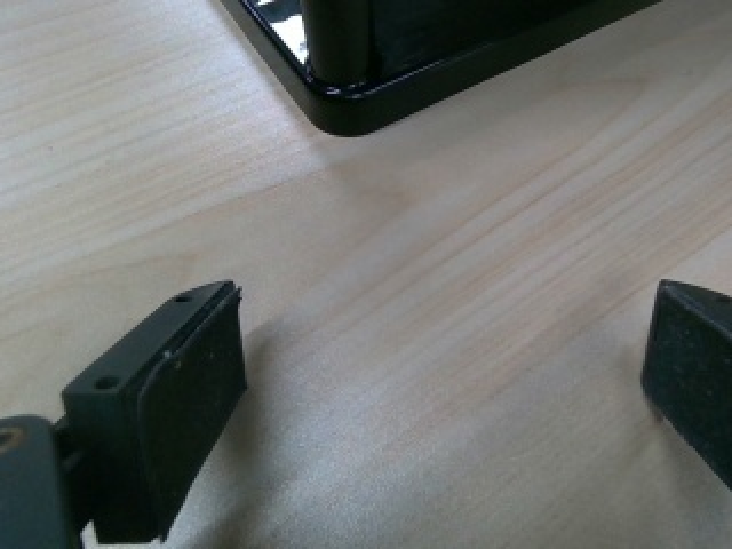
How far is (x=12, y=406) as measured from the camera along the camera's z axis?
4.11 inches

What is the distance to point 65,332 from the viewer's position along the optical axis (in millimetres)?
112

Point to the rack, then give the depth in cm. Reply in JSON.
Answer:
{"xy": [367, 104], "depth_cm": 12.7}

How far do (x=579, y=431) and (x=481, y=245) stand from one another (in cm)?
4.6

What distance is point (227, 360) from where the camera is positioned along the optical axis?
0.09 m

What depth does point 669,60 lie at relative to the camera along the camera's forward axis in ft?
0.47

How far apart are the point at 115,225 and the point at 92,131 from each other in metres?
0.03

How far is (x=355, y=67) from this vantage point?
0.405ft

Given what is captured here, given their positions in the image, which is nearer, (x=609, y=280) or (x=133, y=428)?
(x=133, y=428)

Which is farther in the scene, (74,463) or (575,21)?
(575,21)

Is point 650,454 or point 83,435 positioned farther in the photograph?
point 650,454

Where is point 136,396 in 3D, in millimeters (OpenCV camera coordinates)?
(-28, 15, 63)

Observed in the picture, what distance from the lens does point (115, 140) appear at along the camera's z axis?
13.8cm

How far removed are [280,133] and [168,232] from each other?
0.130 feet

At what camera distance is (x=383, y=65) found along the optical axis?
0.13m

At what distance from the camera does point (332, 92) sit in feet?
0.41

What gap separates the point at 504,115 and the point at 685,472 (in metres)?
0.10

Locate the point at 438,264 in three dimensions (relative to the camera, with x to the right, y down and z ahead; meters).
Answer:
(0.017, -0.002, 0.115)
